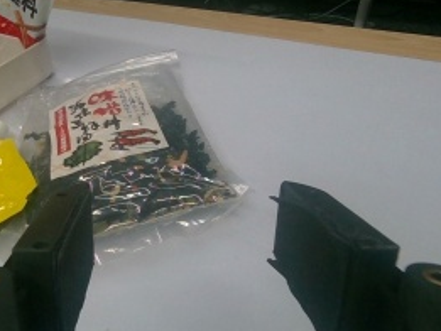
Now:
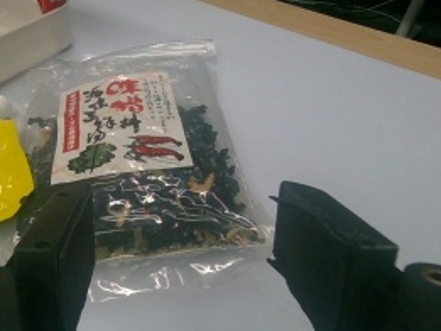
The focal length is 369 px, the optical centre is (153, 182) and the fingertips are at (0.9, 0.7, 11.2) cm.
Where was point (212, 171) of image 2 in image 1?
[185, 148]
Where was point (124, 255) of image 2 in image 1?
[120, 224]
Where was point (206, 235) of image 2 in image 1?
[187, 199]
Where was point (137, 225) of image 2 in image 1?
[127, 199]
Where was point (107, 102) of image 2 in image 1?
[90, 110]
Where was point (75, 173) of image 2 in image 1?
[70, 167]
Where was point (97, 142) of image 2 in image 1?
[85, 142]
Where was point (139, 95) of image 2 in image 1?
[116, 101]
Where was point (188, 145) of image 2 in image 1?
[163, 132]
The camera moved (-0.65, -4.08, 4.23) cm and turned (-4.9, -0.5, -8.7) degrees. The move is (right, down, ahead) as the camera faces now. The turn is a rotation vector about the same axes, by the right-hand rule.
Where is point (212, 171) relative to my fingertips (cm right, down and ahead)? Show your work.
Match in image 1: (185, 148)
Lens distortion: small
Corrected for the turn = (185, 148) rotated by (4.9, 0.5, 8.7) degrees = (196, 121)
Parallax in y = 121 - 171 = -50 px
Pixels from centre = 121 - 182 = -61 px
Depth = (focal length · move down - pixels from centre · move ahead) / parallax = (369 · (-4.08) - (-61) · 4.23) / (-50) = (-1505.52 - (-258.03)) / (-50) = -1247.49 / (-50) = 24.9 cm
Right of the camera = (x - centre x) · depth / focal length = (212 - 153) · 24.9 / 369 = 4.0 cm
Down from the camera = (y - centre y) · depth / focal length = (171 - 182) · 24.9 / 369 = -0.7 cm
Offset = (right, down, depth) - fingertips = (4.0, -0.7, 24.9) - (0.9, 0.7, 11.2) = (3.1, -1.4, 13.7) cm
Between the fingers? no
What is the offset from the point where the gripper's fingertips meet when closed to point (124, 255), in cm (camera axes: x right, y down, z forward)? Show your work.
Match in image 1: (120, 224)
Lens distortion: small
Corrected for the turn = (120, 224) rotated by (4.9, 0.5, 8.7) degrees = (120, 187)
Parallax in y = 187 - 255 = -68 px
Pixels from centre = 187 - 182 = 5 px
Depth = (focal length · move down - pixels from centre · move ahead) / parallax = (369 · (-4.08) - 5 · 4.23) / (-68) = (-1505.52 - 21.15) / (-68) = -1526.67 / (-68) = 22.5 cm
Right of the camera = (x - centre x) · depth / focal length = (124 - 153) · 22.5 / 369 = -1.8 cm
Down from the camera = (y - centre y) · depth / focal length = (255 - 182) · 22.5 / 369 = 4.5 cm
Offset = (right, down, depth) - fingertips = (-1.8, 4.5, 22.5) - (0.9, 0.7, 11.2) = (-2.7, 3.8, 11.3) cm
Between the fingers? no
